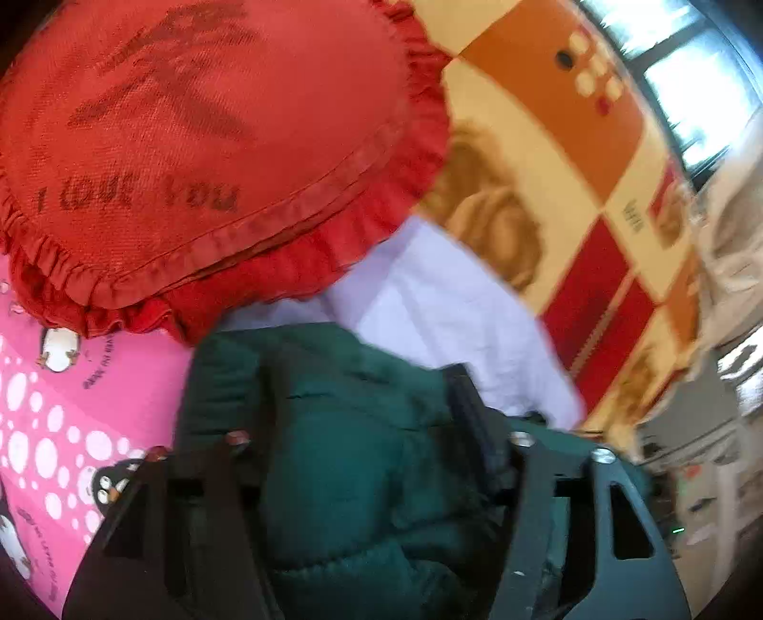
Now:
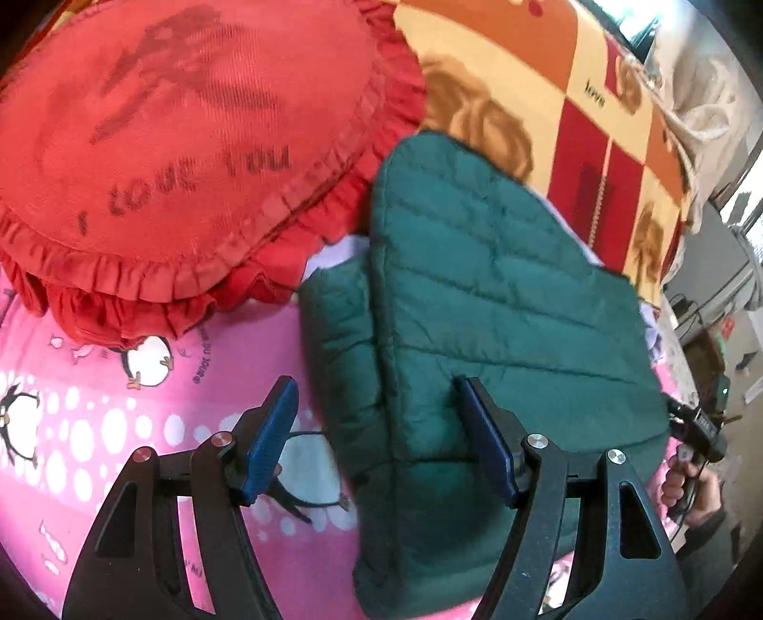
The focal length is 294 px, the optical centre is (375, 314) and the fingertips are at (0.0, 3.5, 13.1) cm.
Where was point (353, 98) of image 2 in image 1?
[344, 148]
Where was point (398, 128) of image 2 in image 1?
[394, 195]
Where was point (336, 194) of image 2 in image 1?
[291, 251]
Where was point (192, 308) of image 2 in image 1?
[106, 318]
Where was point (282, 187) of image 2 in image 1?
[220, 229]
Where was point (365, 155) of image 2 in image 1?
[338, 216]
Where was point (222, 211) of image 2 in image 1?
[152, 236]
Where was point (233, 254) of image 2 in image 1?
[152, 283]
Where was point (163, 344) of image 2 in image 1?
[75, 338]
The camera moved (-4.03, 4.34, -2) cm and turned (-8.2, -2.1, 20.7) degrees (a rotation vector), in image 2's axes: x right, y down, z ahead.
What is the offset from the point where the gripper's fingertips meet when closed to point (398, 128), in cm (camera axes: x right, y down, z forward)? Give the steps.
Match in image 1: (394, 195)
Lens distortion: too large to triangulate
Estimated depth ≈ 23.2 cm
Right of the camera ≈ 2.1 cm
Down from the camera ≈ -17.2 cm
Offset = (right, down, depth) − fingertips = (2.1, -17.2, 23.2) − (0.0, 3.5, 13.1) = (2.1, -20.7, 10.1) cm
Would closing now pinch that exact spot? no
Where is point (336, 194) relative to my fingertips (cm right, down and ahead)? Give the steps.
Match in image 1: (291, 251)
Lens distortion: small
With the camera's turn undone = (291, 251) rotated by (8.2, 2.1, -20.7) degrees = (275, 241)
Shift in x = 275 − 336 = -61 px
Pixels from centre = 275 − 375 = -100 px
Depth = (focal length × move right − pixels from centre × move ahead) / shift = (294 × (-4.03) − (-100) × (-2)) / (-61) = (-1184.82 − 200) / (-61) = -1384.82 / (-61) = 22.7 cm
Right of the camera ≈ -3.2 cm
Down from the camera ≈ -9.8 cm
Offset = (right, down, depth) − fingertips = (-3.2, -9.8, 22.7) − (0.0, 3.5, 13.1) = (-3.2, -13.3, 9.6) cm
Would closing now pinch that exact spot? no
